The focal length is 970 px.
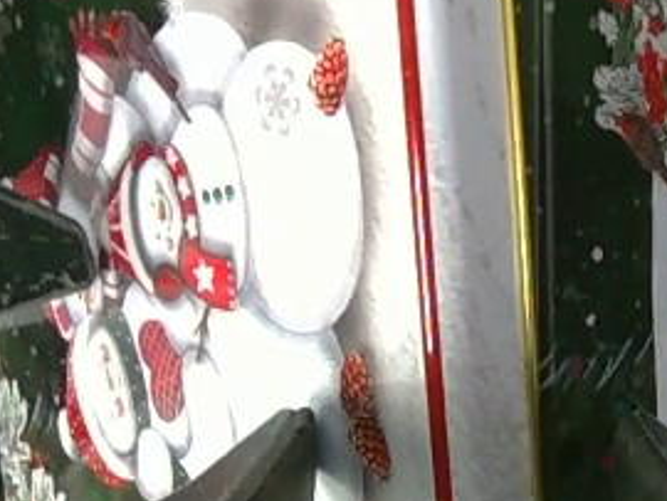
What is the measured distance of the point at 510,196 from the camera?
0.409 ft

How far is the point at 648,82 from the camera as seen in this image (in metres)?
0.141

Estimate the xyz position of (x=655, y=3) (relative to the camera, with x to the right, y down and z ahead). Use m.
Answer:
(0.048, -0.037, 0.142)

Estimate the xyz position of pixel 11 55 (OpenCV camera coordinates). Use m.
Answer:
(-0.068, -0.041, 0.220)

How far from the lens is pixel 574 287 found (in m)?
0.134

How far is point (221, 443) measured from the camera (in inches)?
6.71

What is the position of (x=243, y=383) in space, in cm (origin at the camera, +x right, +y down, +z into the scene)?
(-1.4, 2.2, 16.3)

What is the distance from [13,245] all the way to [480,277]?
97mm

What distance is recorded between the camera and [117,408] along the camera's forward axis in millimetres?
200

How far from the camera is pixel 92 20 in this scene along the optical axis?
0.188 m

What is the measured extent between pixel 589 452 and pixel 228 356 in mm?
63

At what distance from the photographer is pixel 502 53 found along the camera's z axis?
0.402ft

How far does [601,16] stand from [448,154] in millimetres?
34

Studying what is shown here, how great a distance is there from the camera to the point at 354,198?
0.439 feet

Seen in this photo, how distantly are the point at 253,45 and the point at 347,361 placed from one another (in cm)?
4.9

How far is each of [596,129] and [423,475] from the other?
5.4 cm

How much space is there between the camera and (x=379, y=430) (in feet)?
0.447

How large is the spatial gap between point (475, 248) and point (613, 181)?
0.093 ft
